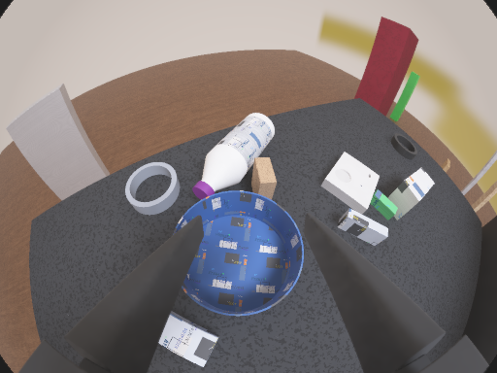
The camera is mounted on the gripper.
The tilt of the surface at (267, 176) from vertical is 90°.
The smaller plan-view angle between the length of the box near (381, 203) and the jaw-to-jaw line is 49°.
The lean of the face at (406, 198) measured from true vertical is 0°.
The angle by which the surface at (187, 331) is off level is 0°.
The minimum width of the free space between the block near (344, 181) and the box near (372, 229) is 0.031 metres.
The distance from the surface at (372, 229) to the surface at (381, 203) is 0.085 metres.
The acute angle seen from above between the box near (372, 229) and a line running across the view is 30°.
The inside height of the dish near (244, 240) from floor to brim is 0.058 metres.
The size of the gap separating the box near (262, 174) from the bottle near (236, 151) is 0.008 metres.
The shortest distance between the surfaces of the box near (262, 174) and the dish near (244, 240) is 0.017 metres.
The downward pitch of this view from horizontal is 53°.
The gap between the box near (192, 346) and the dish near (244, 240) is 0.029 metres.
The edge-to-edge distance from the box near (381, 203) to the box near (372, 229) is 0.057 metres.
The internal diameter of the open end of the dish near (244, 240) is 0.141 metres.
